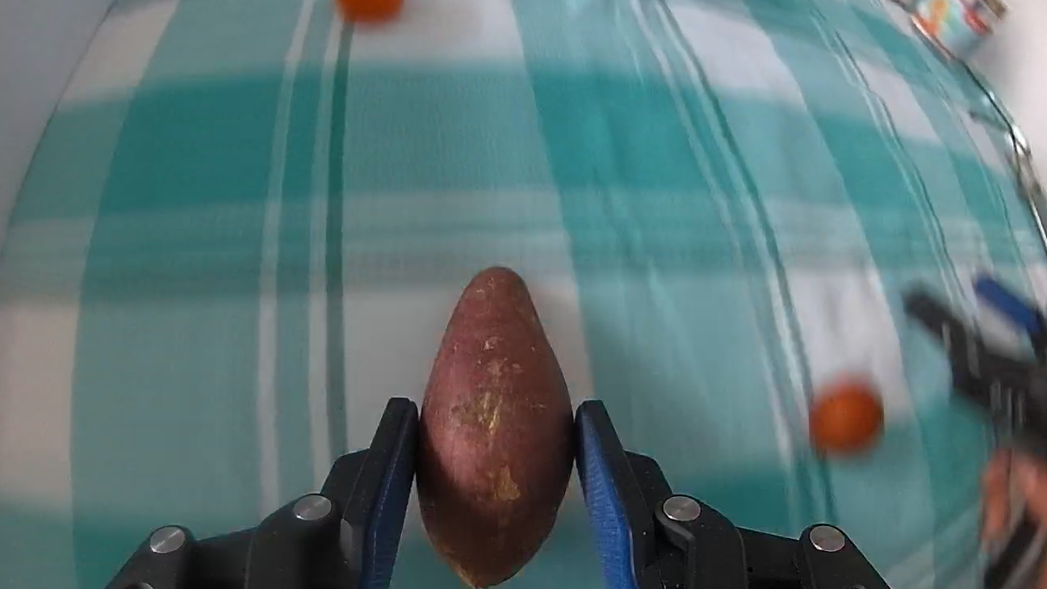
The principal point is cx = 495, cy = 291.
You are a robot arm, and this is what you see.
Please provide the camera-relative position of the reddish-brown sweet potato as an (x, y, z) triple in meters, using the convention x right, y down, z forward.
(0.001, 0.035, 0.100)
